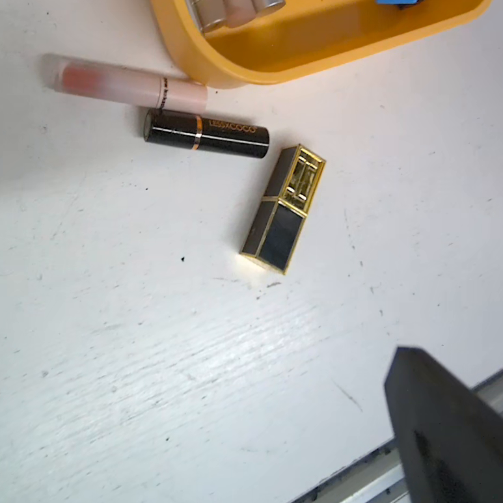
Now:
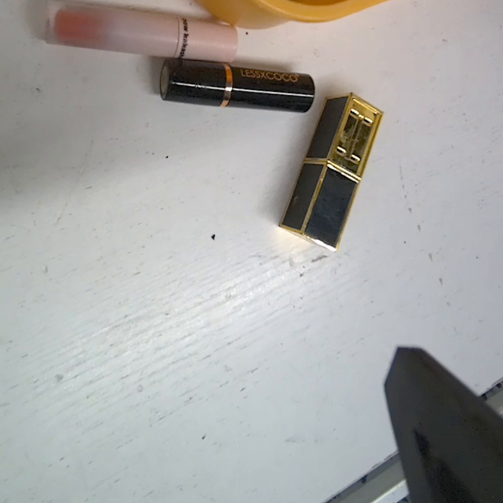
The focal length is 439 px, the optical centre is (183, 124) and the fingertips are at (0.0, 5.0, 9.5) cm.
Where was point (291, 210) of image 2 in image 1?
[249, 240]
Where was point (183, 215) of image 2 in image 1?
[158, 239]
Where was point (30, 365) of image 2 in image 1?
[21, 360]
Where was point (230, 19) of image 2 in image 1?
[202, 80]
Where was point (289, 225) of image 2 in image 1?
[247, 253]
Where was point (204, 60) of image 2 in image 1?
[180, 111]
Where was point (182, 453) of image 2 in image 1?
[148, 453]
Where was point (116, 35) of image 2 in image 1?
[110, 88]
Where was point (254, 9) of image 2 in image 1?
[219, 73]
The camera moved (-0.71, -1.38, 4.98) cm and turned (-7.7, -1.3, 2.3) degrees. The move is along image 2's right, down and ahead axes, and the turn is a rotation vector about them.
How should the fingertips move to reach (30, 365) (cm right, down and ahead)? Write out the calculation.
Same point in image 1: (21, 360)
Lens distortion: small
Corrected for the turn = (21, 360) rotated by (7.7, 1.3, -2.3) degrees = (49, 293)
Shift in y = 293 - 365 = -72 px
Pixels from centre = 293 - 124 = 169 px
Depth = (focal length · move down - pixels from centre · move ahead) / shift = (439 · (-1.38) - 169 · 4.98) / (-72) = (-605.82 - 841.62) / (-72) = -1447.44 / (-72) = 20.1 cm
Right of the camera ≈ -7.0 cm
Down from the camera ≈ 10.4 cm
Offset = (right, down, depth) - fingertips = (-7.0, 10.4, 20.1) - (0.0, 5.0, 9.5) = (-7.0, 5.4, 10.6) cm
Between the fingers? no
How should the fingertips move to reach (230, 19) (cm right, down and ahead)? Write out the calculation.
Same point in image 1: (202, 80)
Lens distortion: small
Corrected for the turn = (202, 80) rotated by (7.7, 1.3, -2.3) degrees = (210, 18)
Shift in x = 210 - 230 = -20 px
Pixels from centre = 210 - 183 = 27 px
Depth = (focal length · move right - pixels from centre · move ahead) / shift = (439 · (-0.71) - 27 · 4.98) / (-20) = (-311.69 - 134.46) / (-20) = -446.15 / (-20) = 22.3 cm
Right of the camera ≈ 2.4 cm
Down from the camera ≈ -5.0 cm
Offset = (right, down, depth) - fingertips = (2.4, -5.0, 22.3) - (0.0, 5.0, 9.5) = (2.4, -10.0, 12.8) cm
Between the fingers? no
